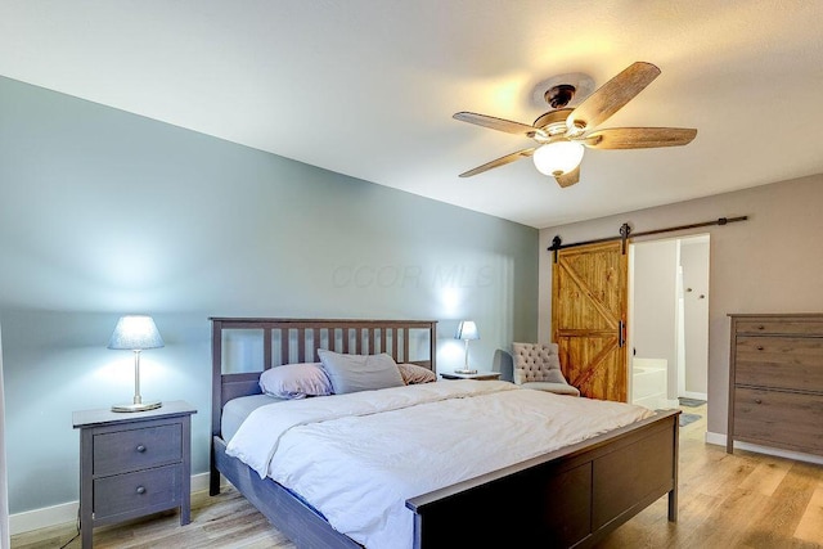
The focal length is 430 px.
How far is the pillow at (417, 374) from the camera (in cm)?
379.3
